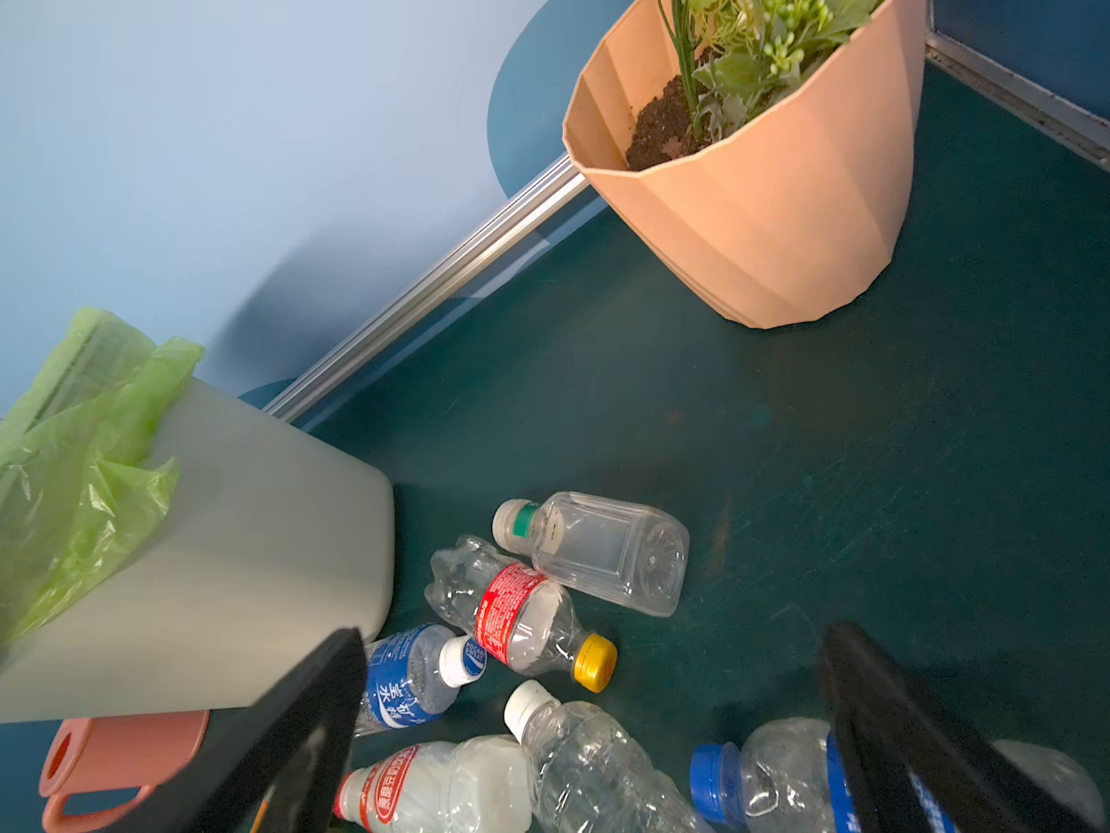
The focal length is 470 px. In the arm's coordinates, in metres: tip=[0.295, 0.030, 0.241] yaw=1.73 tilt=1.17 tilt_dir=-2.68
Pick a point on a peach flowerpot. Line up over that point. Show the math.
Peach flowerpot: pixel (771, 218)
Going straight down, the gripper lands at: (818, 699)
Offset right in the picture ≈ 0.057 m (measured parallel to the ground, though from here the point appears left of the landing spot)
Offset up in the picture ≈ 0.193 m
Picture right, in the arm's axes = (cos(yaw), sin(yaw)) = (cos(1.73), sin(1.73)) = (-0.159, 0.987)
Picture up, in the arm's axes = (-sin(yaw), cos(yaw)) = (-0.987, -0.159)
Move = offset right * picture right + offset up * picture up = 0.057 * (-0.159, 0.987) + 0.193 * (-0.987, -0.159) = (-0.200, 0.026) m
New position = tip + move = (0.295, 0.030) + (-0.200, 0.026) = (0.095, 0.056) m
Length of the move = sqrt((-0.200)^2 + 0.026^2) = 0.202 m
Lined up before the move (within 0.02 m)? 0.202 >= 0.02, so no
